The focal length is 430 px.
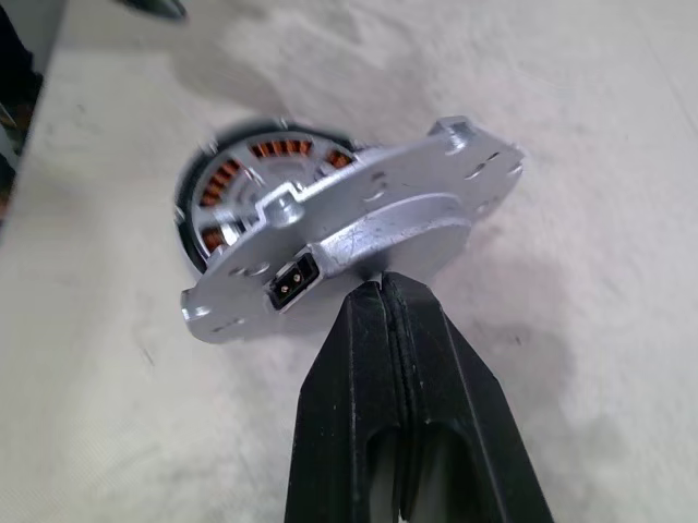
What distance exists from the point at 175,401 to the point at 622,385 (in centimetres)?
18.9

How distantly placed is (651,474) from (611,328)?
62 mm

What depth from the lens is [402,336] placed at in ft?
0.24

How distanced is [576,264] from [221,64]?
21.5 cm

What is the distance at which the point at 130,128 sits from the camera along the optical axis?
21.0 cm

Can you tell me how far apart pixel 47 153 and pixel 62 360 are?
0.10 meters

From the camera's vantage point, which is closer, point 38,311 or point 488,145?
point 488,145

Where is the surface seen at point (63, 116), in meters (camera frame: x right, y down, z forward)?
(-0.135, -0.069, 0.207)

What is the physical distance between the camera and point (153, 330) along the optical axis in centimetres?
17.1

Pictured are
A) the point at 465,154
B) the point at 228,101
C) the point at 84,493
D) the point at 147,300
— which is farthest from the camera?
the point at 228,101

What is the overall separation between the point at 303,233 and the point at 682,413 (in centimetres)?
19.8

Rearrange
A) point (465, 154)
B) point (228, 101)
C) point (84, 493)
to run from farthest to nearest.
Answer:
point (228, 101), point (84, 493), point (465, 154)

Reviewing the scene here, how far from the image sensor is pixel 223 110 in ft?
0.73

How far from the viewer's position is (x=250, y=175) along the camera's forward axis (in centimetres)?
17.6

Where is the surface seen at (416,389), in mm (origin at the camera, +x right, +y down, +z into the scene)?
(10, 19, 63)

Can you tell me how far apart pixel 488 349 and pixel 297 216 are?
5.33 inches

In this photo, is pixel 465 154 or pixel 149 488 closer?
pixel 465 154

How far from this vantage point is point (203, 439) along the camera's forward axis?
158mm

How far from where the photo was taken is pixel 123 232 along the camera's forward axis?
18.7 centimetres

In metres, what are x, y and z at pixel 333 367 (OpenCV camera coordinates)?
(-0.002, 0.017, 0.069)

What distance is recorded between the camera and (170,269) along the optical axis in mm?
183

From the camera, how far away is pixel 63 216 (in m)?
0.18

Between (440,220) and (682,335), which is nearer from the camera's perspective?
(440,220)
